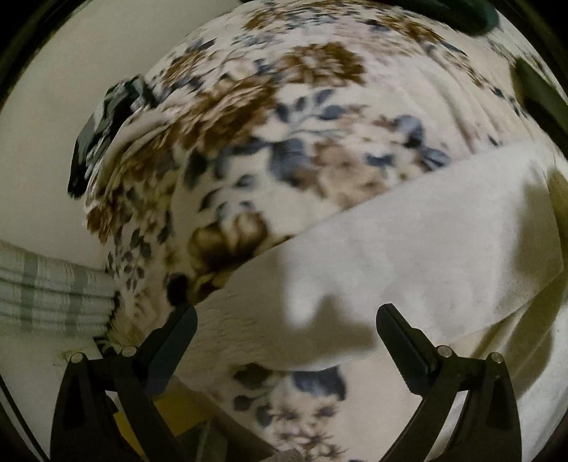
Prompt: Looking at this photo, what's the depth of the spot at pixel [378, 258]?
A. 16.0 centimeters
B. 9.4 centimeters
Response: A

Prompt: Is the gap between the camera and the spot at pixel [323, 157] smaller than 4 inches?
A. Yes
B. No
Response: B

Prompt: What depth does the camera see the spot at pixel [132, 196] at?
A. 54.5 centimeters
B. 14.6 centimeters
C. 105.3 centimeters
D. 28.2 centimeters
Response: D

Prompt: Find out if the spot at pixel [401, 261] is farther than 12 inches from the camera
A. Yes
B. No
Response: B

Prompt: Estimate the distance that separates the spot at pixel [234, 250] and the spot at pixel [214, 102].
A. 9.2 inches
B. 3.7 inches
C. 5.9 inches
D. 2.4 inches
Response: A

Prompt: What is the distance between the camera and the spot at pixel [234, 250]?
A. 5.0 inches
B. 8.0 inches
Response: B

